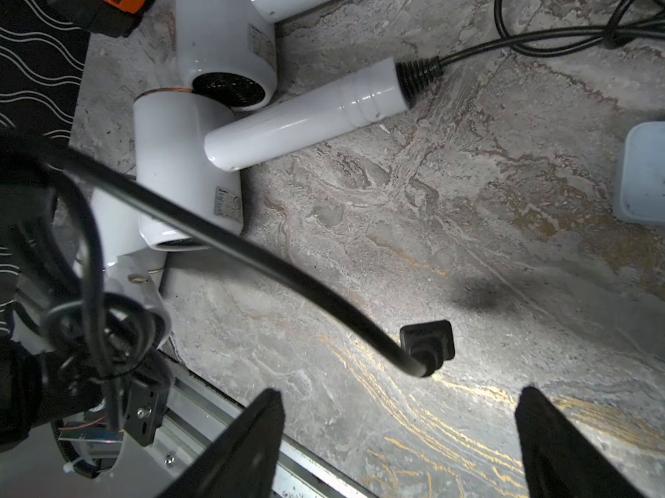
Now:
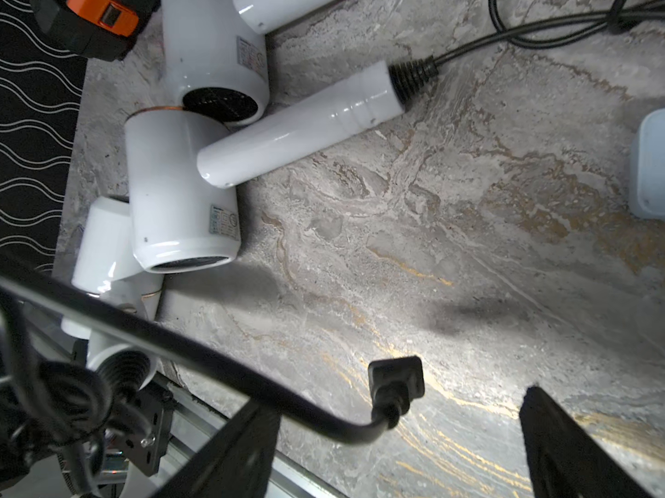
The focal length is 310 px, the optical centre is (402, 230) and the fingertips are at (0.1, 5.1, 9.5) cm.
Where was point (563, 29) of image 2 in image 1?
[562, 40]
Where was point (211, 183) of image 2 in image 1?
[216, 165]
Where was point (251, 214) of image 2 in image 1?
[254, 199]
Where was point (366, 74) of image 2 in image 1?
[374, 69]
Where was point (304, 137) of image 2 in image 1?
[311, 126]
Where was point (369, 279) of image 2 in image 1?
[367, 266]
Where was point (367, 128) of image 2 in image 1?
[372, 122]
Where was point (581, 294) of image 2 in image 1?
[564, 289]
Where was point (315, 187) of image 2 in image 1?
[318, 175]
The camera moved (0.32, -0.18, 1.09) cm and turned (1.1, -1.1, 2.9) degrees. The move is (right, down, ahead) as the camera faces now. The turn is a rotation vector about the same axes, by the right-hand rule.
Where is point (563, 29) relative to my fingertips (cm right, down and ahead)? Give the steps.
Match in image 1: (562, 40)
Lens distortion: small
Without the rotation = (562, 40) rotated by (-1.1, 1.1, -2.9) degrees = (558, 38)
Disparity in y = 38 - 29 = 9 px, too small to triangulate
Depth by eye ≈ 18.3 cm
Right of the camera ≈ 9.5 cm
Down from the camera ≈ -11.1 cm
From the fingertips = (right, down, depth) - fingertips = (9.5, -11.1, 18.3) - (0.1, 5.1, 9.5) = (9.4, -16.2, 8.8) cm
Between the fingers? no
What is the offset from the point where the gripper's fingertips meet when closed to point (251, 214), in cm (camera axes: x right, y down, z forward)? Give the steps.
Match in image 1: (254, 199)
Lens distortion: small
Without the rotation = (254, 199) rotated by (-1.1, 1.1, -2.9) degrees = (260, 213)
Disparity in x = 260 - 251 = 9 px, too small to triangulate
Depth by eye ≈ 28.1 cm
Right of the camera ≈ -13.6 cm
Down from the camera ≈ -1.3 cm
From the fingertips = (right, down, depth) - fingertips = (-13.6, -1.3, 28.1) - (0.1, 5.1, 9.5) = (-13.7, -6.4, 18.6) cm
Between the fingers? no
